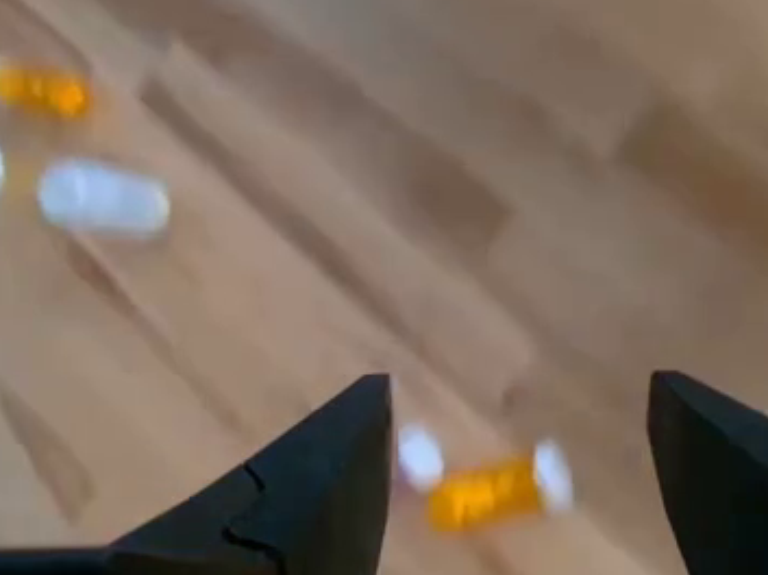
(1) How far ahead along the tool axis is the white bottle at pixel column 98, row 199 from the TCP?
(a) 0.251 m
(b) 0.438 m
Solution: a
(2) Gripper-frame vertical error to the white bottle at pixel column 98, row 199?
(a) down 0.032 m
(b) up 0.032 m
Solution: a
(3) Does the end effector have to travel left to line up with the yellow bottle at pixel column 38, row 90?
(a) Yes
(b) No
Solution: a
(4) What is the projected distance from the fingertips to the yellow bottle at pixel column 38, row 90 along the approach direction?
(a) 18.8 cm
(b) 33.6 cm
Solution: b
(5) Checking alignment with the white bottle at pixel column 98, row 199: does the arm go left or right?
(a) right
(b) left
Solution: b
